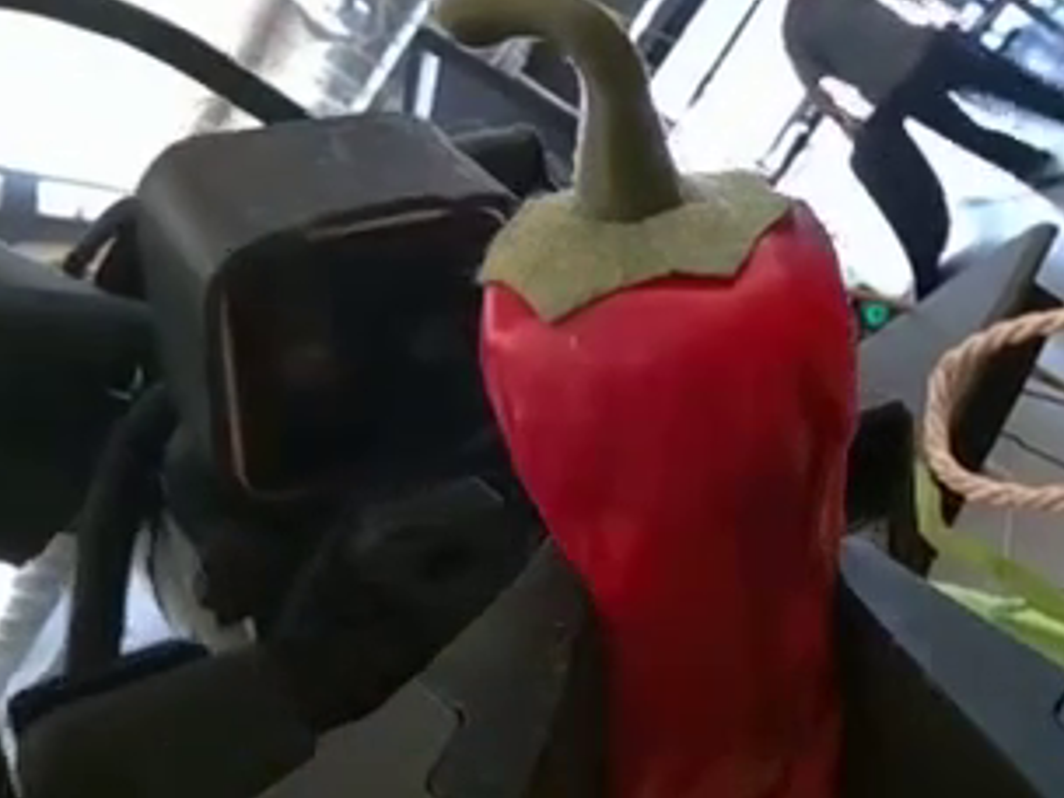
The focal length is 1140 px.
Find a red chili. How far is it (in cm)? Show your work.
Pixel: (666, 302)
Opposite edges: (536, 504), (845, 465)
Span in pixels = √((845 - 536)² + (504 - 465)²) = 311 px
True span ≈ 2.5 cm
Distance from the camera = focal length · true span / span in pixels = 1140 · 2.5 / 311 = 9.2 cm
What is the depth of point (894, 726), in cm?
8.3
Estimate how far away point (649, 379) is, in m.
0.084
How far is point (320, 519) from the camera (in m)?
0.175
